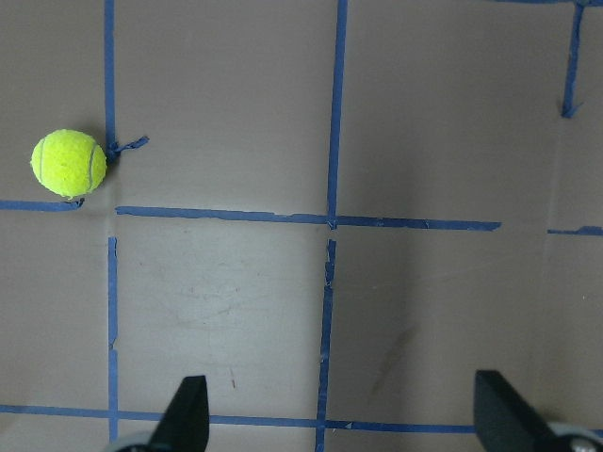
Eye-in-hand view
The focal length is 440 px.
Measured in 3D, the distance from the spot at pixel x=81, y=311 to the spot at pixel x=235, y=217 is 205 millimetres.
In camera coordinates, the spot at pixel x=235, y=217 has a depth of 475 millimetres.
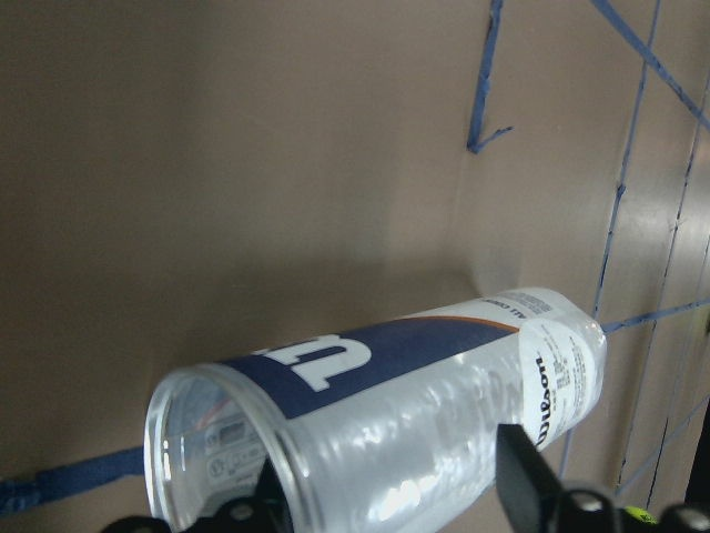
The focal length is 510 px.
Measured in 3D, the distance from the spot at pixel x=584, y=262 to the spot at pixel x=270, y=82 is 323 millimetres.
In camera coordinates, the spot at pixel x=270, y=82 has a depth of 167 millimetres.
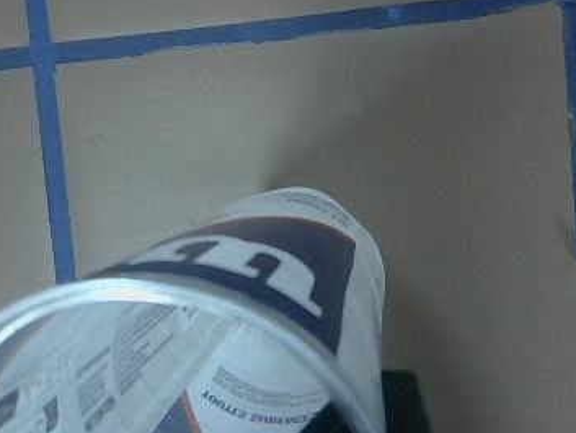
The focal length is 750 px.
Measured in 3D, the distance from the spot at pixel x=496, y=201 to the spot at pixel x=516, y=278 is 36 millimetres.
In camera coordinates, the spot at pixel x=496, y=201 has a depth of 340 millimetres.
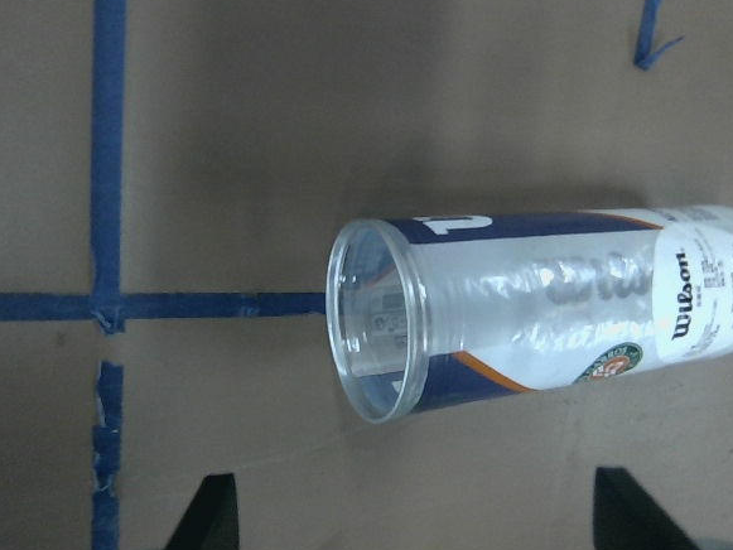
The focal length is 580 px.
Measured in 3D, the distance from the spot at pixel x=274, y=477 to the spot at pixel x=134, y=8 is 194 millimetres.
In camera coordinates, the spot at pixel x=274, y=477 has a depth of 258 millimetres.
